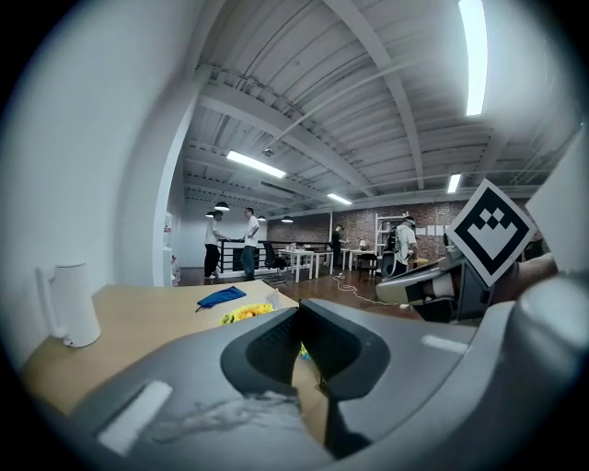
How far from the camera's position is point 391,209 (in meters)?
4.200

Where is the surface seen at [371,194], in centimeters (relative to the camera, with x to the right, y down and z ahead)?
(238.5, -112.7, 405.9)

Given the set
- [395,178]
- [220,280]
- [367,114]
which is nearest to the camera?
[367,114]

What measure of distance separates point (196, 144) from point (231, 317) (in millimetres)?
3506

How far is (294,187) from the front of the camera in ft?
14.382

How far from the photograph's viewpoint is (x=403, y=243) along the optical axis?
1938 mm

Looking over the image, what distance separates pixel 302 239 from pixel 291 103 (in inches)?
189.01

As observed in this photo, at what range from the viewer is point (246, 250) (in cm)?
294.9

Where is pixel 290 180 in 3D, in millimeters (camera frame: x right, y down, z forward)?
(-204, -1561, 4263)

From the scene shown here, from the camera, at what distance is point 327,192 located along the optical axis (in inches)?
202.80

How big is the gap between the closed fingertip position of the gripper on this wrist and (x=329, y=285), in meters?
3.309

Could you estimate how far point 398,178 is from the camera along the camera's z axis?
3.378 m

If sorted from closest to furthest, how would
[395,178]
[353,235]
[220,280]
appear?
[220,280], [395,178], [353,235]

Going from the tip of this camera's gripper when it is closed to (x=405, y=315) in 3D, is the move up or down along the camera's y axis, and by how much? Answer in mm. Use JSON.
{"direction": "down", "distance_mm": 1200}

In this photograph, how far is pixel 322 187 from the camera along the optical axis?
15.666ft

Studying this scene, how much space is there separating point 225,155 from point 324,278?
4.074 m

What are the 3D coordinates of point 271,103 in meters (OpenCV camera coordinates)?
(-0.368, -1.806, 1.555)

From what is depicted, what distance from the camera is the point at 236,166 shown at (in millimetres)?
3162

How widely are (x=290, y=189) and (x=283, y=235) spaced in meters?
2.334

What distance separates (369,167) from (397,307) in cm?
319.5

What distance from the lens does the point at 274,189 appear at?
4.437m

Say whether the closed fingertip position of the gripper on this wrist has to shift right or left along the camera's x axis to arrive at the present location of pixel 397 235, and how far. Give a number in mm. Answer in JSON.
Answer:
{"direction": "right", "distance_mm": 1664}

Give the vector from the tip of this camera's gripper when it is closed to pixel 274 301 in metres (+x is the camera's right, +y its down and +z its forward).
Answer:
(-0.084, 0.196, 0.336)

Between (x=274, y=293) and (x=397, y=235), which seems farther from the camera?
(x=397, y=235)

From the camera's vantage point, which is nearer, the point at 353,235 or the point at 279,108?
the point at 279,108

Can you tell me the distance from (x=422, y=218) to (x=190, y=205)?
819.6 cm

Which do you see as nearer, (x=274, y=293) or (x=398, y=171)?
(x=274, y=293)
